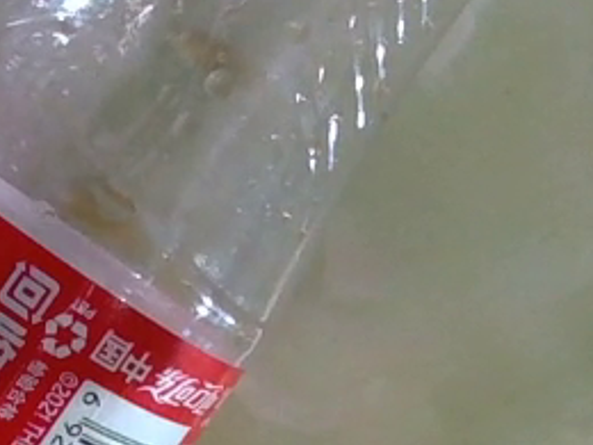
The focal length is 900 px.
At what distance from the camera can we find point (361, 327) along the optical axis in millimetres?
159

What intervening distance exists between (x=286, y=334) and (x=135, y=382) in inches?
2.48

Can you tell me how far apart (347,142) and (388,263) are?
0.87 inches

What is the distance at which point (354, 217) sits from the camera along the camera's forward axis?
15.9cm

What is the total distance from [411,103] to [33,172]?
8.2cm

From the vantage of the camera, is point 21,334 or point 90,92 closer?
point 21,334

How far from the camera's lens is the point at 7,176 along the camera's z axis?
0.095 metres

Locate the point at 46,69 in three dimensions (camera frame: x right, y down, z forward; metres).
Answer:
(-0.043, -0.027, 0.152)

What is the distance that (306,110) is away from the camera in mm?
158

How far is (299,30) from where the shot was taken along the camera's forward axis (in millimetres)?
159

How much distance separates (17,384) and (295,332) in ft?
0.240

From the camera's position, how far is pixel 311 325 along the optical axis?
0.158 m

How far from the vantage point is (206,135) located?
15.6 centimetres

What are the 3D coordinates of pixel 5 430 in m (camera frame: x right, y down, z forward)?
(-0.030, 0.022, 0.090)

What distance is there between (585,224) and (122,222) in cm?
9.5

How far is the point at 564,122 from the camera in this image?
0.165 metres

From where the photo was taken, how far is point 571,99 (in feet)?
0.543

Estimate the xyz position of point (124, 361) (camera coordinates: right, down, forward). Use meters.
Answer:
(-0.019, 0.015, 0.095)

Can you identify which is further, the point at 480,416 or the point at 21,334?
the point at 480,416
